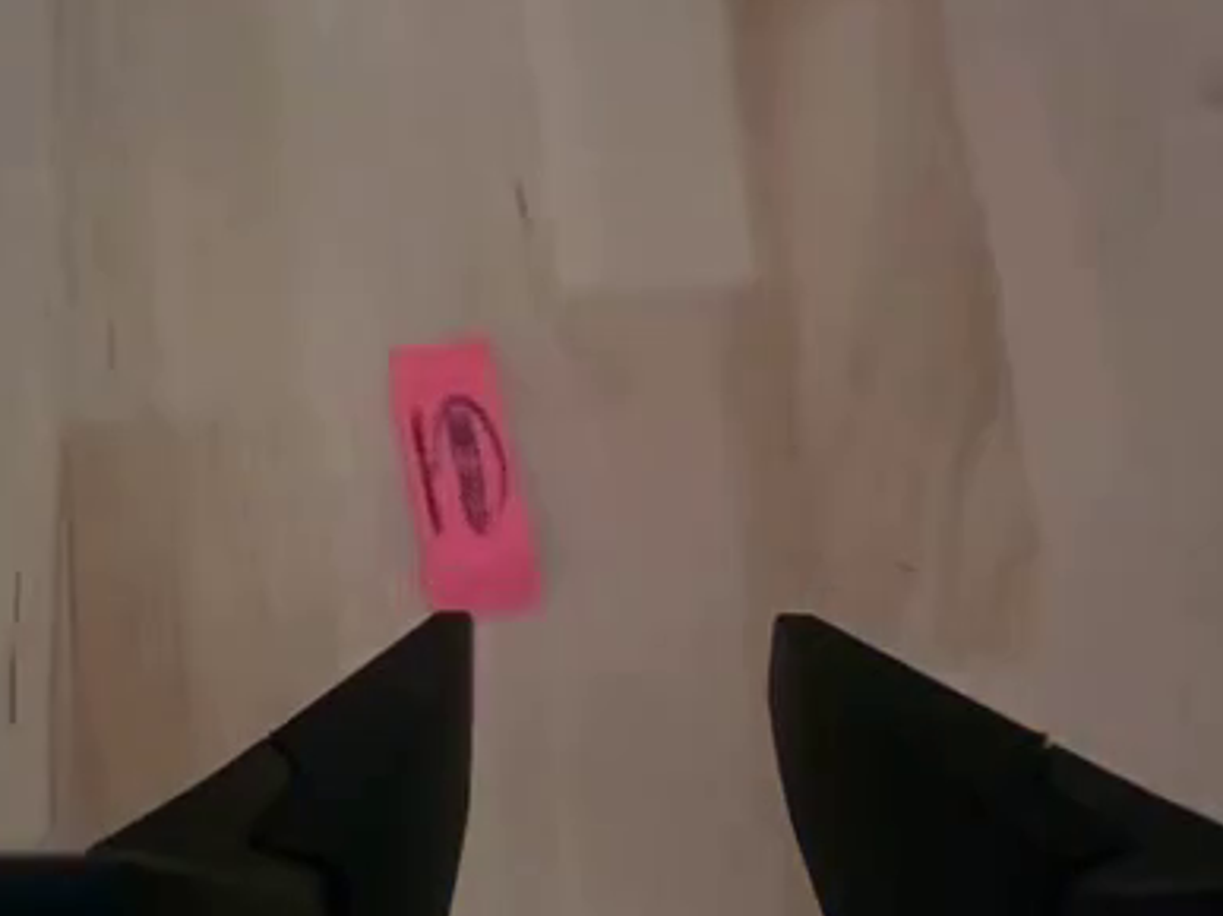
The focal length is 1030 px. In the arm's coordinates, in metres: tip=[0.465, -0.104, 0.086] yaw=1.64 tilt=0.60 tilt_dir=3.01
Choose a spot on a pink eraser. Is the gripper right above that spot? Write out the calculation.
Pink eraser: at (481, 566)
Where the gripper would land: (542, 700)
Error right in the picture ≈ -0.012 m
Error up in the picture ≈ 0.025 m
Picture right, in the arm's axes = (cos(yaw), sin(yaw)) = (cos(1.64), sin(1.64)) = (-0.069, 0.998)
Picture up, in the arm's axes = (-sin(yaw), cos(yaw)) = (-0.998, -0.069)
Move = error right × picture right + error up × picture up = -0.012 × (-0.069, 0.998) + 0.025 × (-0.998, -0.069) = (-0.024, -0.014) m
New position = tip + move = (0.465, -0.104) + (-0.024, -0.014) = (0.441, -0.118) m
Length of the move = √((-0.024)² + (-0.014)²) = 0.028 m
Lined up (within 0.02 m)? 0.028 ≥ 0.02, so no
